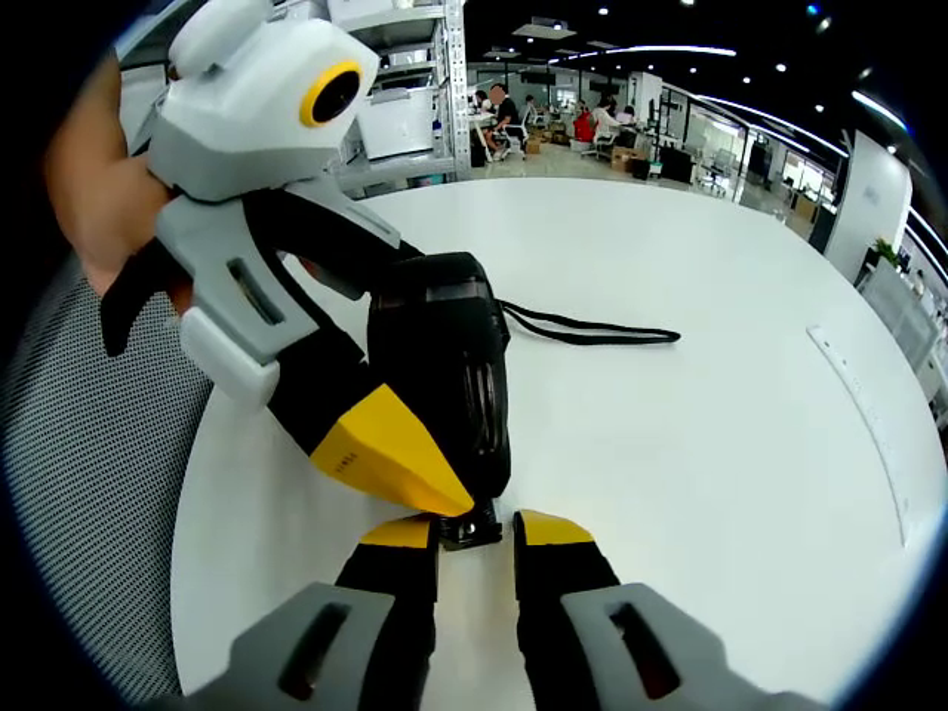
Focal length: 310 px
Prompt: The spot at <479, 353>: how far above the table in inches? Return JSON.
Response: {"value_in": 2.8}

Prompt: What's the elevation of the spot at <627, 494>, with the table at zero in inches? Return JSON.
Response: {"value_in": 0.0}

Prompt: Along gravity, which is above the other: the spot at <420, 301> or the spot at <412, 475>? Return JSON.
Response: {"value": "spot at <420, 301>"}

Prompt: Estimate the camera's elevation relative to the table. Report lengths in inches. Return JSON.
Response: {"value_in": 5.4}

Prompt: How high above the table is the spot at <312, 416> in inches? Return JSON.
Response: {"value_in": 2.9}

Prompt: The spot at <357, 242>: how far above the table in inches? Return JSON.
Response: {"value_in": 3.2}

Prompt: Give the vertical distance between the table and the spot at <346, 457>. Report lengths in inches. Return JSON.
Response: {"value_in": 2.5}

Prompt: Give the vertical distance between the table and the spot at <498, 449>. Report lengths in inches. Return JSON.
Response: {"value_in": 1.8}

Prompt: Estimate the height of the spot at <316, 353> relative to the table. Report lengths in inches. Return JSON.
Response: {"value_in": 3.3}

